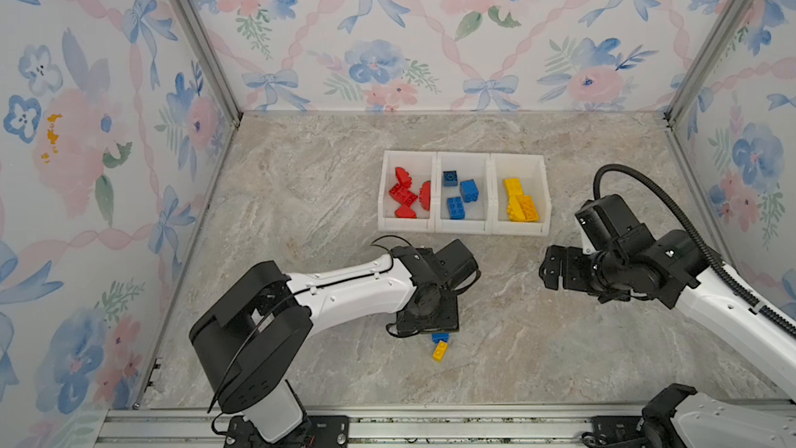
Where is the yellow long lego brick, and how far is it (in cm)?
(515, 215), 100.4 cm
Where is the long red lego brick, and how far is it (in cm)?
(401, 191), 105.1 cm
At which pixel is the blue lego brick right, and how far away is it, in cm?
(469, 188), 105.2 cm
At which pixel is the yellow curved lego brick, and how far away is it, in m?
(531, 215), 1.011 m
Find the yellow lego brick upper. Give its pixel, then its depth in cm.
(515, 188), 106.0 cm
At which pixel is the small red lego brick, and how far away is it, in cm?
(406, 212), 103.5 cm
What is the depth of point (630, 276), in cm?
56.1
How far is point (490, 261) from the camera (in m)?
0.966
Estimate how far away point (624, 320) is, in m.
0.888
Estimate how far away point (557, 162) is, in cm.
113.4
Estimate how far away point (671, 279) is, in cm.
52.1
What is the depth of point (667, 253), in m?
0.536
